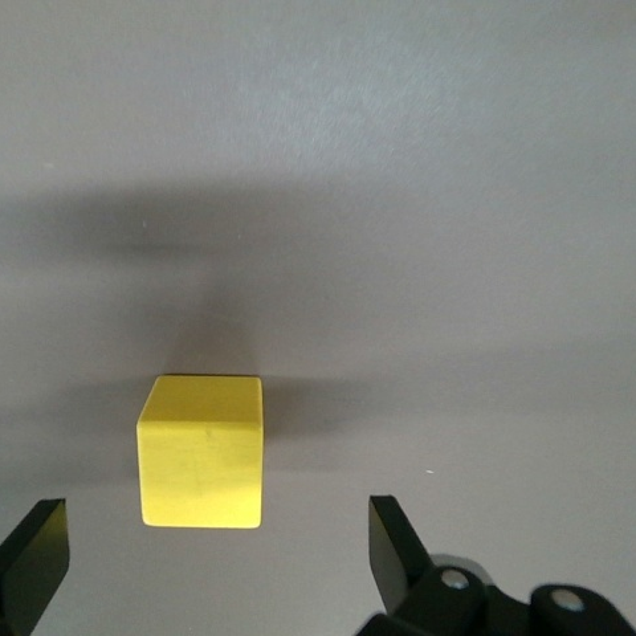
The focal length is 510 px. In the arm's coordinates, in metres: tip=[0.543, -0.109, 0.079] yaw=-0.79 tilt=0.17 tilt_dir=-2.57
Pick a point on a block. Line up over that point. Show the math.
Block: pixel (200, 449)
Spot straight below the gripper: (227, 444)
Offset right in the image: about -0.011 m
Offset up in the image: about -0.004 m
Image right, in the arm's axes = (cos(yaw), sin(yaw)) = (cos(-0.79), sin(-0.79)) = (0.704, -0.710)
Image up, in the arm's axes = (-sin(yaw), cos(yaw)) = (0.710, 0.704)
Move = offset right * image right + offset up * image up = -0.011 * (0.704, -0.710) + (-0.004) * (0.710, 0.704) = (-0.011, 0.005) m
Target = tip + move = (0.543, -0.109) + (-0.011, 0.005) = (0.532, -0.104) m
Length of the move = sqrt((-0.011)^2 + 0.005^2) = 0.012 m
Lined up already (within 0.02 m)? 0.012 < 0.02, so yes
